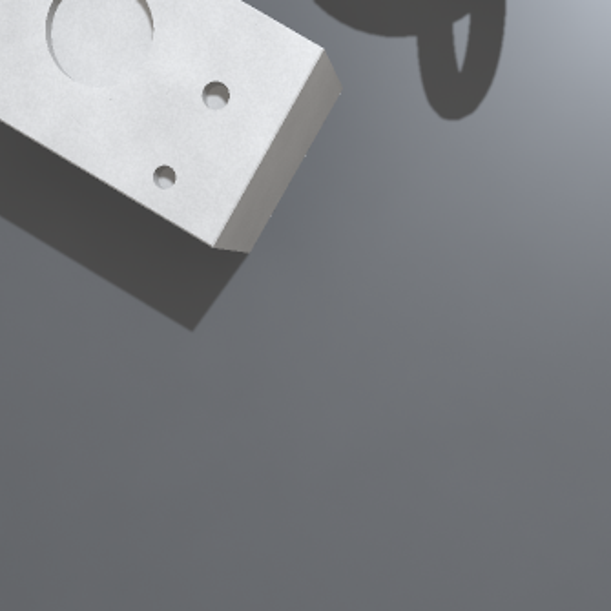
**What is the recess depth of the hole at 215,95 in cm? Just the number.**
0.4

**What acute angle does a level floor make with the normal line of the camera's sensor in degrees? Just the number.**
80

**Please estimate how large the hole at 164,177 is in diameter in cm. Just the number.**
0.6

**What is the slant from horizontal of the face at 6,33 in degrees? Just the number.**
0

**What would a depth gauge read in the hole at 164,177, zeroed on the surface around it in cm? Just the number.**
0.4

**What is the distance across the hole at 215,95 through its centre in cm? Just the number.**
0.7

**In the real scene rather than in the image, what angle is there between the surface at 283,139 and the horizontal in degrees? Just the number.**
89

